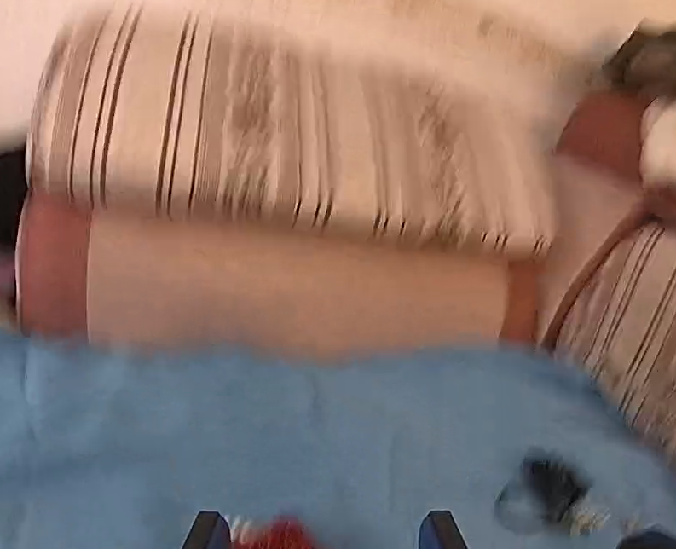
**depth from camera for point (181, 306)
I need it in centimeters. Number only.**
63.8

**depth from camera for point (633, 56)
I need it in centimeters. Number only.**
89.8

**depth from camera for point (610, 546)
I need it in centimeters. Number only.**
45.4

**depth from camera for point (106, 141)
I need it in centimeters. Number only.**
54.6

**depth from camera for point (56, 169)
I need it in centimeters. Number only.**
52.9

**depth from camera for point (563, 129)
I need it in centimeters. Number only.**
106.1

